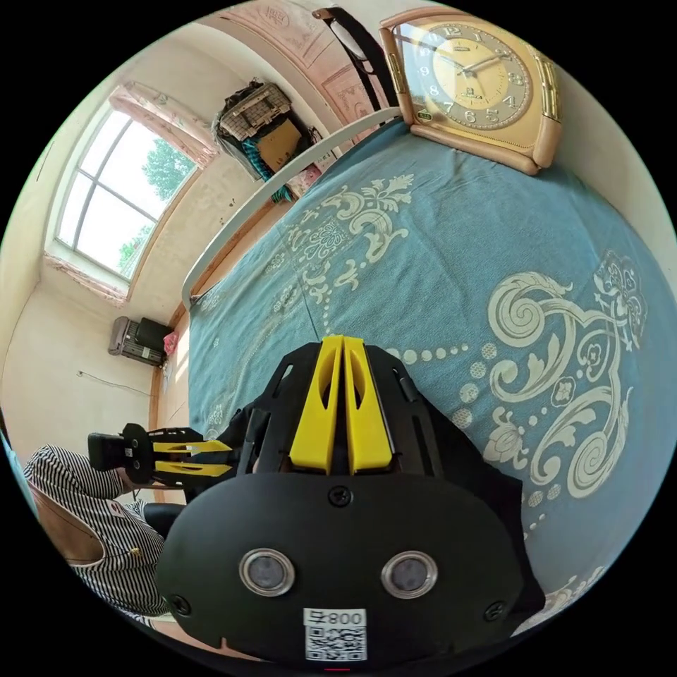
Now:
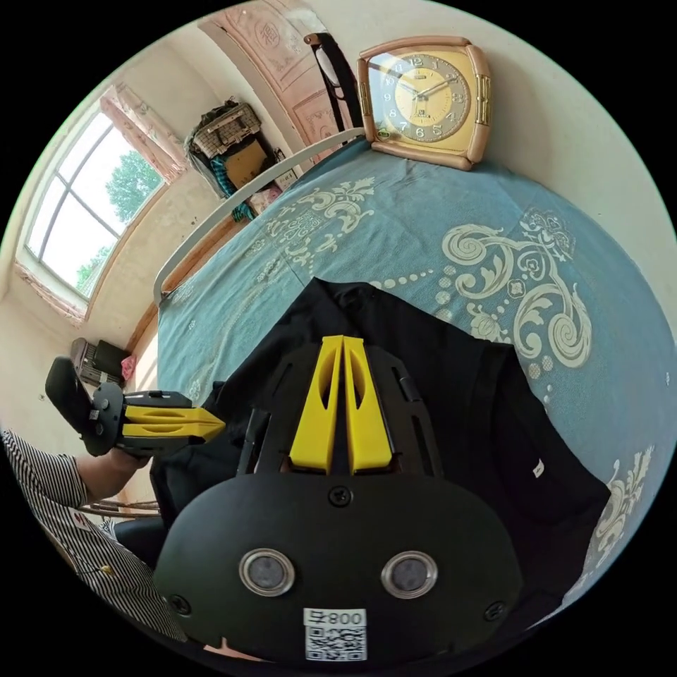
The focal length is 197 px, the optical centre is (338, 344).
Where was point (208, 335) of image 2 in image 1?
[229, 360]
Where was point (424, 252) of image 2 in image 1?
[464, 314]
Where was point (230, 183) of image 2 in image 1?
[265, 165]
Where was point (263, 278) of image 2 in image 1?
[279, 309]
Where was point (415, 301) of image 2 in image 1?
[433, 391]
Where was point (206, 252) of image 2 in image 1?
[246, 233]
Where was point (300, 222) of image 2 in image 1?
[322, 235]
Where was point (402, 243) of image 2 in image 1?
[437, 293]
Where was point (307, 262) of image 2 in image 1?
[323, 300]
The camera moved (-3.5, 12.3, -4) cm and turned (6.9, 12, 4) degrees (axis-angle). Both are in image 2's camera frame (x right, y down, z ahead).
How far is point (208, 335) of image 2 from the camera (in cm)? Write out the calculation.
Same point in image 1: (229, 360)
Lens distortion: too large to triangulate
Depth ≈ 38.3 cm
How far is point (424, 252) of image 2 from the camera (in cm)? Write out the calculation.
Same point in image 1: (464, 314)
Lens distortion: too large to triangulate
Depth ≈ 26.5 cm
